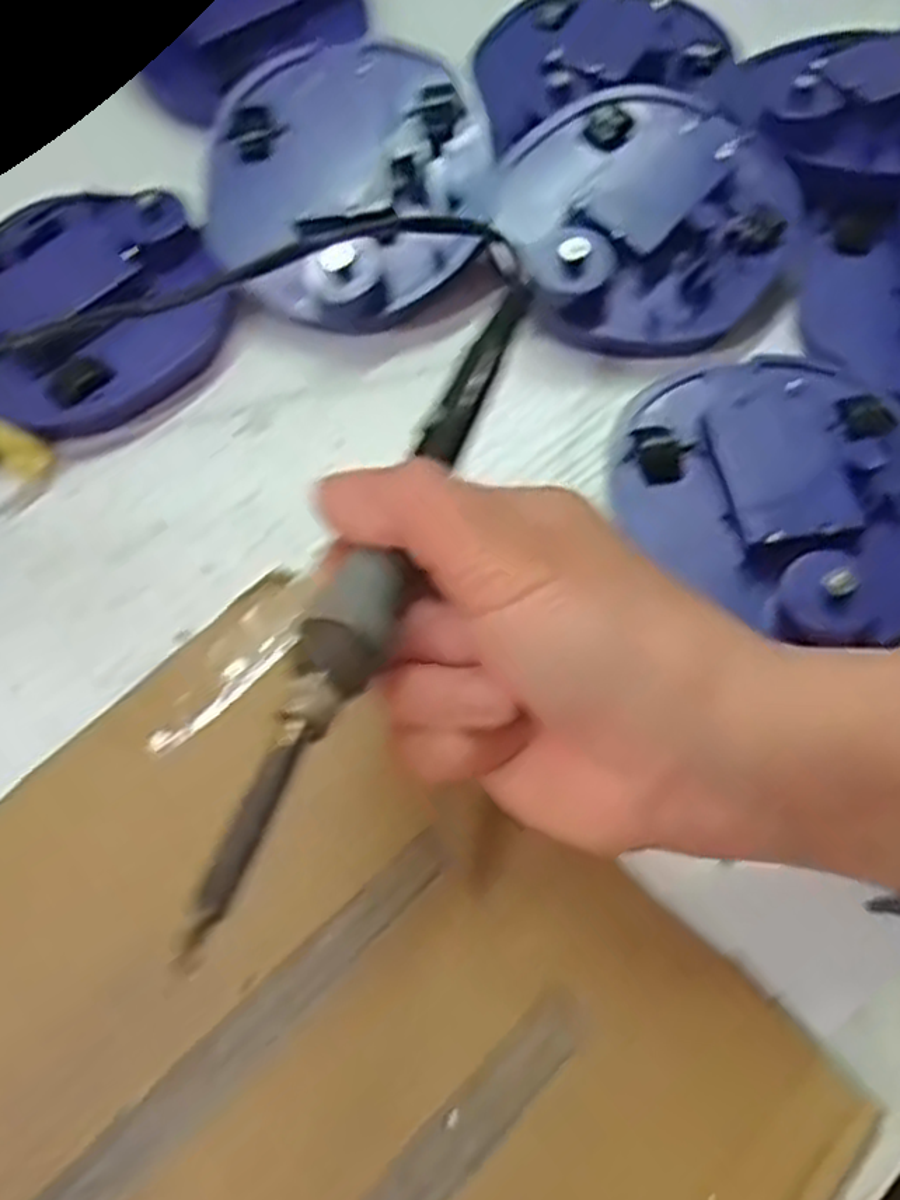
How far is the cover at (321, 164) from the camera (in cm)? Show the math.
Opposite edges: (362, 37), (362, 334)
Real size ≈ 11.1 cm
Size in the image = 334 - 37 = 297 px
Focal length ≈ 960 px
Distance from the camera = focal length * real size / size in the image = 960 * 11.1 / 297 = 35.9 cm
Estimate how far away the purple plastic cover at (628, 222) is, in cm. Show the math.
Opposite edges: (492, 218), (802, 218)
Real size ≈ 11.5 cm
Size in the image = 802 - 492 = 310 px
Distance from the camera = focal length * real size / size in the image = 960 * 11.5 / 310 = 35.6 cm
